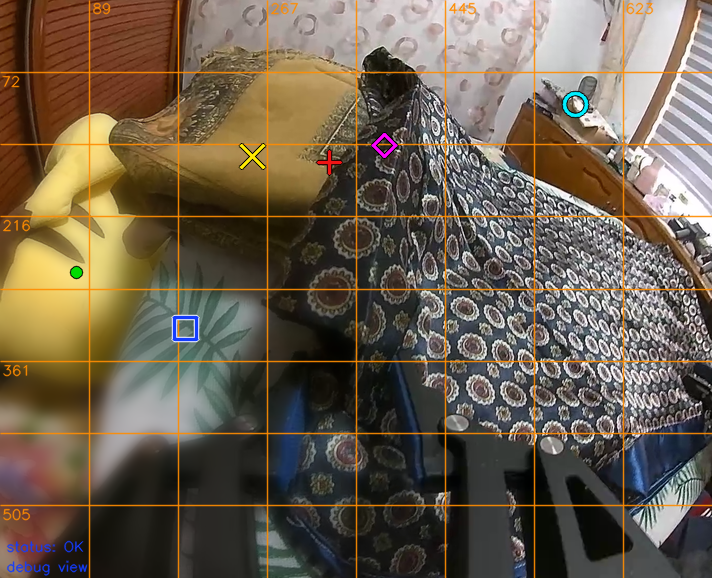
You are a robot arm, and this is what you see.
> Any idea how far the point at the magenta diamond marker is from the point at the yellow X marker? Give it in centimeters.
6.1
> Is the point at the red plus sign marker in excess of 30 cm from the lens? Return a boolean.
false
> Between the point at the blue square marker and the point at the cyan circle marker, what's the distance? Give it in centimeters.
217.0
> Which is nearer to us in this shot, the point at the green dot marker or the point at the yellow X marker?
point at the yellow X marker
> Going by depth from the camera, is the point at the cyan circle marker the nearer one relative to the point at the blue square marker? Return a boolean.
false
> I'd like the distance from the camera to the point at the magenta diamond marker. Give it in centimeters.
12.9
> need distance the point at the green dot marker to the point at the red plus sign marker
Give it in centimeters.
28.1
